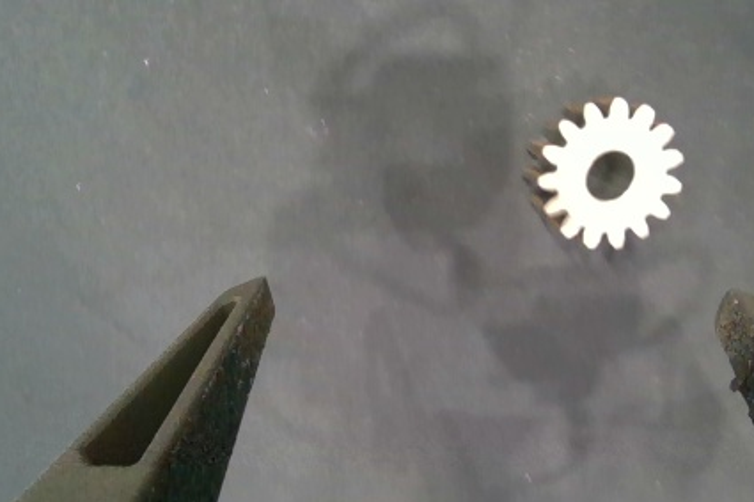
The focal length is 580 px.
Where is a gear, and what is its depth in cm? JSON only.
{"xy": [602, 180], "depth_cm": 17.5}
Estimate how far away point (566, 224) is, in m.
0.172
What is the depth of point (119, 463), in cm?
8.0
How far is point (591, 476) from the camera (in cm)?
23.7
